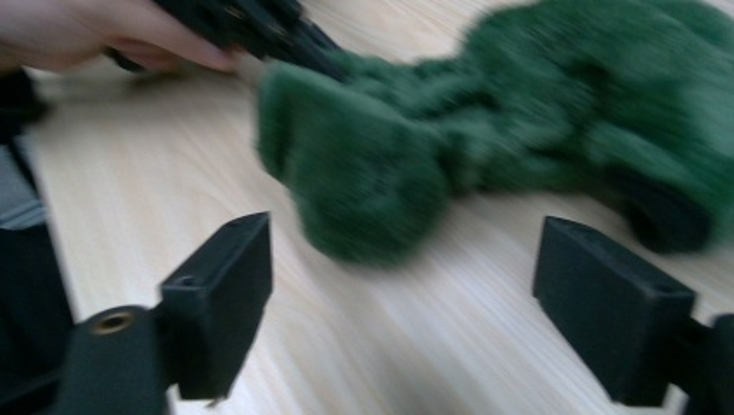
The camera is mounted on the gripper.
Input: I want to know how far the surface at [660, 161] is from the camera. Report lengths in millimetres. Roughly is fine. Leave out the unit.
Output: 131
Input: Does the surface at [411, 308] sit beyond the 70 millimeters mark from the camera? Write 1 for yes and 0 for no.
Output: 1
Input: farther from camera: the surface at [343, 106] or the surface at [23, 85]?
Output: surface at [23, 85]
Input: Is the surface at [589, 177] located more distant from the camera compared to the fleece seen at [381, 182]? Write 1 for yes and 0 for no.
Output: 1
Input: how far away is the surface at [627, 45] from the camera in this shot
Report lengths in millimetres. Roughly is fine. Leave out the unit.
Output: 134
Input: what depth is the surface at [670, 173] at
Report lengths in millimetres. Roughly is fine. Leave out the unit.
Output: 129
